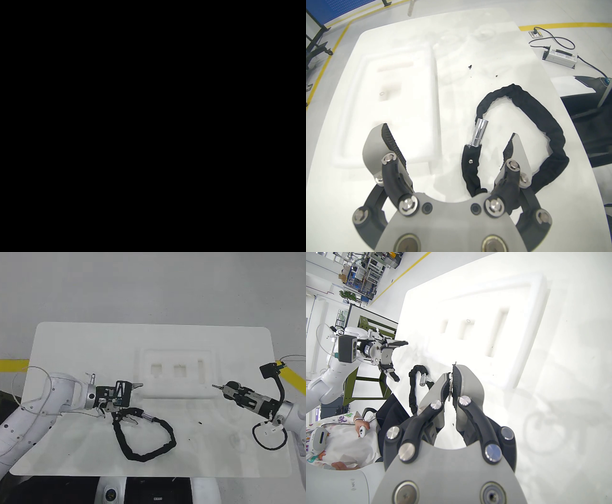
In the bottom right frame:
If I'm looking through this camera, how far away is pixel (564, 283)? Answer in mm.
Pixel (564, 283) sits about 171 millimetres away.
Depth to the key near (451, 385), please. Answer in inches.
Around 5 inches.
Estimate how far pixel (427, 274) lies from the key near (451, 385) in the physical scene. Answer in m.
About 2.57 metres apart.
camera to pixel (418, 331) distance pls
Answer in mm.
Roughly 514 millimetres from the viewpoint.
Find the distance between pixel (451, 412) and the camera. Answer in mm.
I'd say 337 millimetres.
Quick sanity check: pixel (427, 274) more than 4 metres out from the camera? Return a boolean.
False
